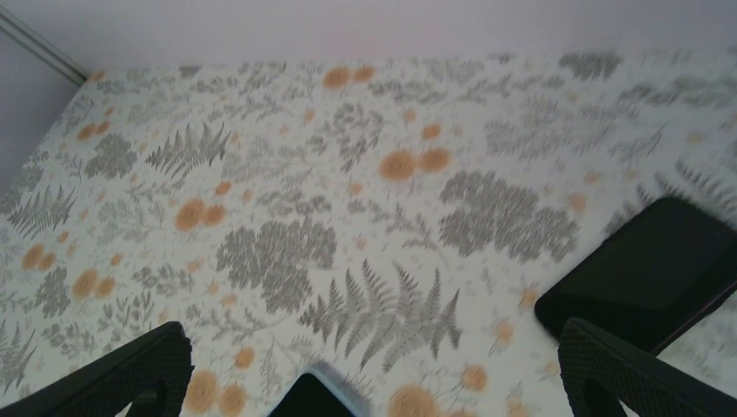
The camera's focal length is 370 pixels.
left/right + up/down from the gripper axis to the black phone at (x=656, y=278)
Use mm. Right: 205 mm / down: 90 mm
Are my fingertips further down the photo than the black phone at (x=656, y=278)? Yes
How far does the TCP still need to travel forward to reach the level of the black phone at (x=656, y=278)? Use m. 0.159 m
